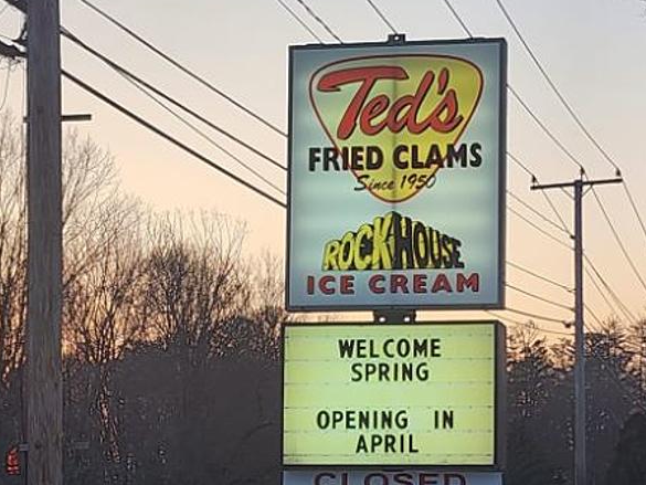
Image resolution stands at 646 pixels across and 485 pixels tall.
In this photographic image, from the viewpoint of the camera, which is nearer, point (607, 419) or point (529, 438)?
point (529, 438)

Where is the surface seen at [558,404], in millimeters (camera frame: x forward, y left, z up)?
(68775, -10434, -7202)

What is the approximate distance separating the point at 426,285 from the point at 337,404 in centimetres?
160

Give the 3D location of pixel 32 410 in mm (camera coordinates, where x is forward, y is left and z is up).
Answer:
(13401, 2482, -1436)

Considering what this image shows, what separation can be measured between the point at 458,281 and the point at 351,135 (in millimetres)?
2063

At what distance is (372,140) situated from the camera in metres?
17.1

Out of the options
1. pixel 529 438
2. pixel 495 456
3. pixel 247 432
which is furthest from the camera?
pixel 529 438

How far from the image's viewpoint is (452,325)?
16374 millimetres

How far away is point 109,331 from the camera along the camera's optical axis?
54.4 meters

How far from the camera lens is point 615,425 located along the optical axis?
241ft

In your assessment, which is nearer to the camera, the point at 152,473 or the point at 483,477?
the point at 483,477

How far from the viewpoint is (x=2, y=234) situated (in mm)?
51584

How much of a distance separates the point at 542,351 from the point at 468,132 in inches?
2141

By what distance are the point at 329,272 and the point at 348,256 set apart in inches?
10.6

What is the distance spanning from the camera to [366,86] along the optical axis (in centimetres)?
1719

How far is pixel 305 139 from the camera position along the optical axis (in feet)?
57.2

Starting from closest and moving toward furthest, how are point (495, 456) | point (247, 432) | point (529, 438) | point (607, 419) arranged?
point (495, 456) < point (247, 432) < point (529, 438) < point (607, 419)

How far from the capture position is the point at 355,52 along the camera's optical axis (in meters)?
17.4

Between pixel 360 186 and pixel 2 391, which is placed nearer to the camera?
pixel 360 186

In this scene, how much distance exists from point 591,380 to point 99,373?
30216mm

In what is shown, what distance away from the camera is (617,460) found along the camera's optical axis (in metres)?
46.2

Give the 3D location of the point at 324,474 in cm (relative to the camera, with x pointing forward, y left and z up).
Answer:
(1679, -1, -250)

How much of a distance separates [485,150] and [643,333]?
162ft
